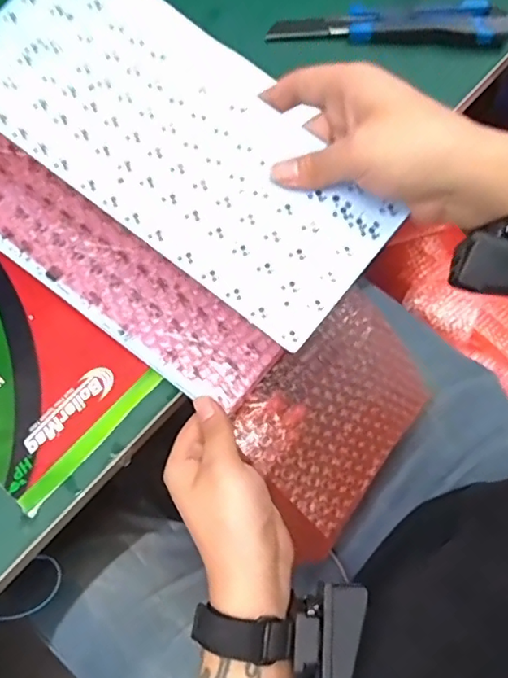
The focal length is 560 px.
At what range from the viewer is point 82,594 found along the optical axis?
0.492 metres

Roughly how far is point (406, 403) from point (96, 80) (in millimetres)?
324

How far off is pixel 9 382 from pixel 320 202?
0.814 ft

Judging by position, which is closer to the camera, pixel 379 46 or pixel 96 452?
pixel 96 452

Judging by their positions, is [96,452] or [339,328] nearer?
[96,452]

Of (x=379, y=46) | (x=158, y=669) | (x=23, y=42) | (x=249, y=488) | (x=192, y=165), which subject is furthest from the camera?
(x=379, y=46)

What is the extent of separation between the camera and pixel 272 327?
33.2 cm

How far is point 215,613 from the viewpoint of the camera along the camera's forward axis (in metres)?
0.319

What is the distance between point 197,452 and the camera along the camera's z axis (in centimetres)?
36.0

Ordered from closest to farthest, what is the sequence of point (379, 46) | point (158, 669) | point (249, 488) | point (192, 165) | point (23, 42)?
point (249, 488)
point (192, 165)
point (23, 42)
point (158, 669)
point (379, 46)

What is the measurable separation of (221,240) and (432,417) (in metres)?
0.267

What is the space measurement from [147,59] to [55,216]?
0.130 m

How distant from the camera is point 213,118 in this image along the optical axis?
0.374 m

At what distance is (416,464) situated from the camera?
478 millimetres

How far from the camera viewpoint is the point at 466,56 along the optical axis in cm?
52.8

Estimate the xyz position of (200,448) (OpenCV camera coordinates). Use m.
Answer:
(-0.035, 0.072, 0.363)

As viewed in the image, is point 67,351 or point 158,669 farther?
point 158,669

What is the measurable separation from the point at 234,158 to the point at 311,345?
0.138m

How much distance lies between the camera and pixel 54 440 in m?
0.380

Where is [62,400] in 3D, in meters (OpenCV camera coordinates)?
(-0.135, 0.044, 0.391)

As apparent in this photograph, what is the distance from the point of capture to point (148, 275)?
0.416 meters

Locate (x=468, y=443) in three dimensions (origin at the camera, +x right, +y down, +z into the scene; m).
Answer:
(0.188, 0.092, 0.487)

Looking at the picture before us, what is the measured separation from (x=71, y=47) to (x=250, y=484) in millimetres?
316
